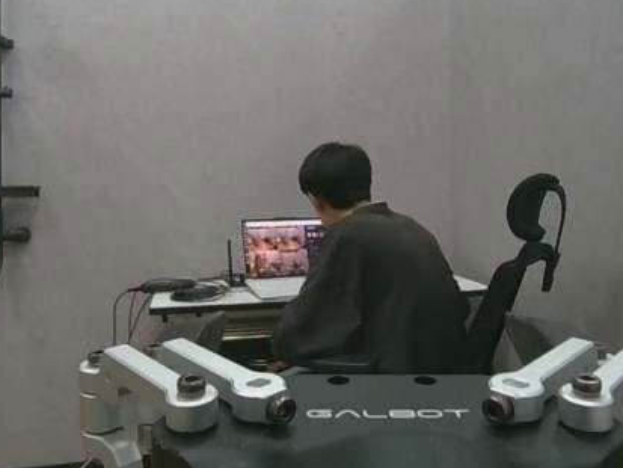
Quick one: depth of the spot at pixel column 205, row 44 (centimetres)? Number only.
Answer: 239.3
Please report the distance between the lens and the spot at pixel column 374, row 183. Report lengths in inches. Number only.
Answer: 101.0
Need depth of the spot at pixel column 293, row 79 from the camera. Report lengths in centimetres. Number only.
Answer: 246.8
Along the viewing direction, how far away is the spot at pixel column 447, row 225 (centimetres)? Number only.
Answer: 263.6
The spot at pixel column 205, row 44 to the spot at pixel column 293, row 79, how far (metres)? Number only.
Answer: 0.385
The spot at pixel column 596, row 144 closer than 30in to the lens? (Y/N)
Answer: N.
